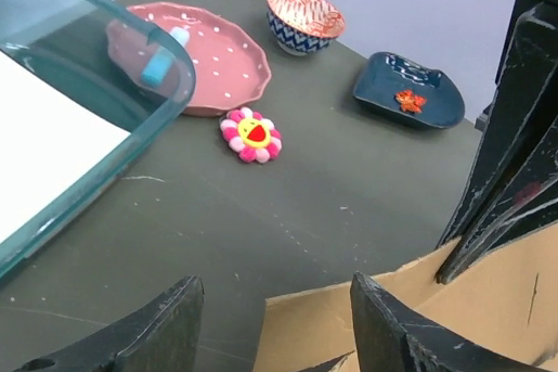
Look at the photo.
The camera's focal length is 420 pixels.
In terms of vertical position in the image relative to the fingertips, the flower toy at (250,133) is further up.
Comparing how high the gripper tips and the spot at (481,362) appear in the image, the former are higher.
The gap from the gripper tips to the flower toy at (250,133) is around 34.7 cm.
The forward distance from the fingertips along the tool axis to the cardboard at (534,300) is 11.4 cm.
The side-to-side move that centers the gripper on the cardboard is 23.1 cm to the right.
